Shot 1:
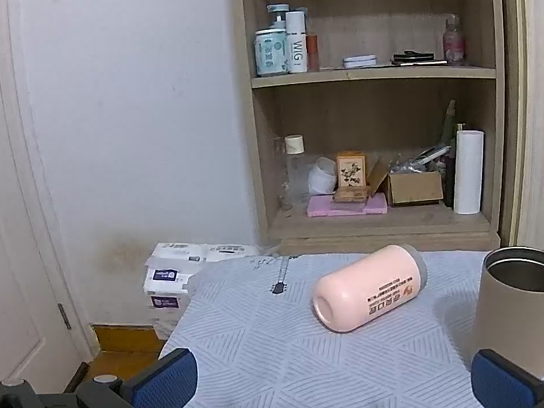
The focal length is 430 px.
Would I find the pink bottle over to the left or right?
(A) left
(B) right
(B)
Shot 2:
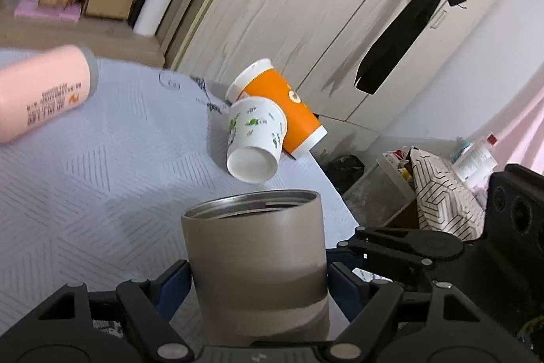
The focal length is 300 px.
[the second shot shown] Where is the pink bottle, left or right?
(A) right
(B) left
(B)
